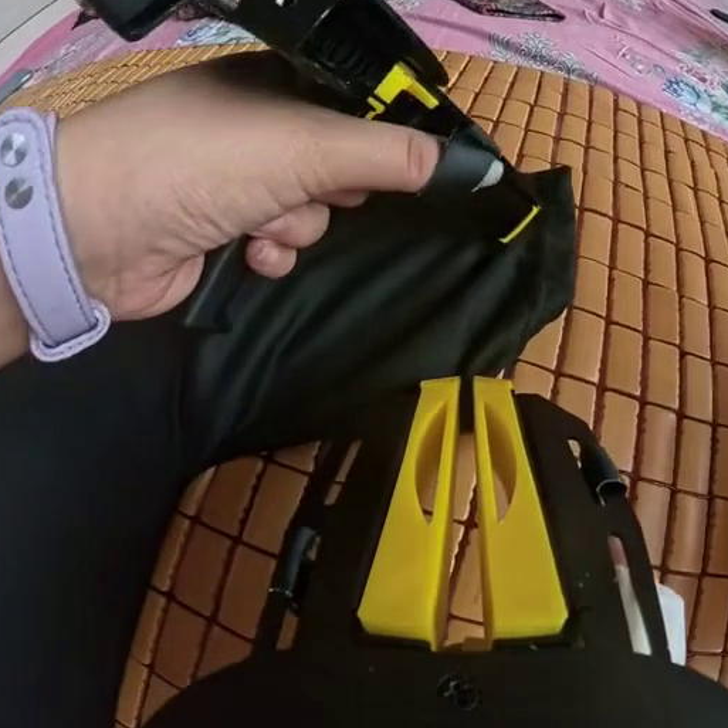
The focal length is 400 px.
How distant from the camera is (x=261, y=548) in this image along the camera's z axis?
16.3 centimetres

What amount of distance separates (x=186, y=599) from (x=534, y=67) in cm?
48.3

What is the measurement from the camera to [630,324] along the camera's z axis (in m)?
0.179

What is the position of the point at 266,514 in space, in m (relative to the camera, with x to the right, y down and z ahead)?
(-0.045, 0.065, 0.169)

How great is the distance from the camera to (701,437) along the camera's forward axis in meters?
0.148

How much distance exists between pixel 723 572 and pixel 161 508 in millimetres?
273

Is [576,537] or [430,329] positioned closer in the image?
[576,537]

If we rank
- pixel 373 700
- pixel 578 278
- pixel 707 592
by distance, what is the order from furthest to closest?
pixel 578 278, pixel 707 592, pixel 373 700

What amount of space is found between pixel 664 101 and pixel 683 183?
0.497 ft

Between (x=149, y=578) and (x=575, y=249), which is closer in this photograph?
(x=149, y=578)

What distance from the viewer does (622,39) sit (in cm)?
34.4

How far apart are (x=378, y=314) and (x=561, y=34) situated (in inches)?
18.03

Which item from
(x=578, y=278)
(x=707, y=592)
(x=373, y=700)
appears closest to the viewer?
(x=373, y=700)

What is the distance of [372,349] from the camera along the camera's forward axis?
186mm

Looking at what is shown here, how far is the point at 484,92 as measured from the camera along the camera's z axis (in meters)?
0.281

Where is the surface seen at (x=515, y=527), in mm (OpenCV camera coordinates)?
(28, 31, 67)

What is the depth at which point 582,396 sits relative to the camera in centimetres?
16.7

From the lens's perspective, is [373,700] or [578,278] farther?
[578,278]

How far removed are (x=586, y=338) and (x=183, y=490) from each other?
0.213 meters

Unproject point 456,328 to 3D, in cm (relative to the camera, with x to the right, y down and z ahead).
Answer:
(4.2, -1.7, 18.1)

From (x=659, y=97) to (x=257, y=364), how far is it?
448 mm

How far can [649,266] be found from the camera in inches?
7.61

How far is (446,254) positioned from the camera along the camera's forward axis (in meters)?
0.195
